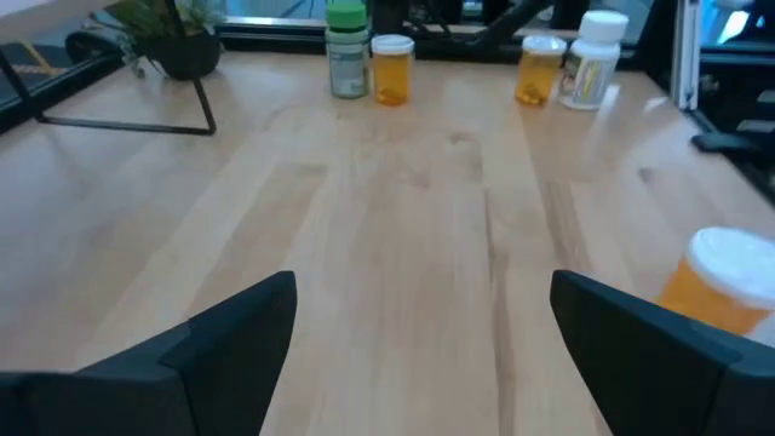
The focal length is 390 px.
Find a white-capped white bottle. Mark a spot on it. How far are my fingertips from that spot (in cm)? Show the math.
Where the fingertips would meet: pixel (427, 290), depth: about 11.0 cm
White-capped white bottle: pixel (596, 49), depth: about 40.1 cm
Ahead = object depth - fingertip depth = 40.1 - 11.0 = 29.1 cm
Right of the fingertips: about 20.2 cm
Down from the fingertips: about -19.8 cm
Straight-line distance = sqrt(ahead^2 + right^2 + down^2) = sqrt(29.1^2 + 20.2^2 + (-19.8)^2) = 40.6 cm
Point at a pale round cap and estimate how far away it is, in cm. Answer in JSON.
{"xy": [730, 254], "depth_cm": 18.4}
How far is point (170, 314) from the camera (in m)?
0.238
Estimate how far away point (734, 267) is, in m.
0.178
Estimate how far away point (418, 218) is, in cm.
30.5
